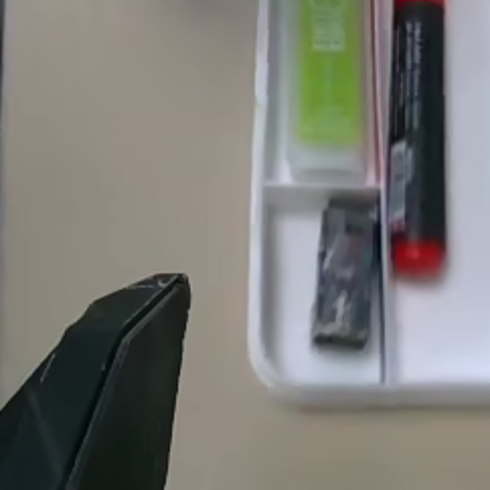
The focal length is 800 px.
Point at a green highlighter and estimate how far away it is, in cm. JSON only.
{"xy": [322, 19], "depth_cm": 27.0}
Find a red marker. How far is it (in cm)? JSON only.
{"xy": [416, 106], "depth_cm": 25.5}
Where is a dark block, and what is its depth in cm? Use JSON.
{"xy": [347, 276], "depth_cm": 24.1}
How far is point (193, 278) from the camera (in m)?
0.24
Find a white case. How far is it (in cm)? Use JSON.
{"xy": [416, 347], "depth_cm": 23.7}
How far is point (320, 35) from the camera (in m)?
0.27
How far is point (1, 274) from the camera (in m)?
0.24
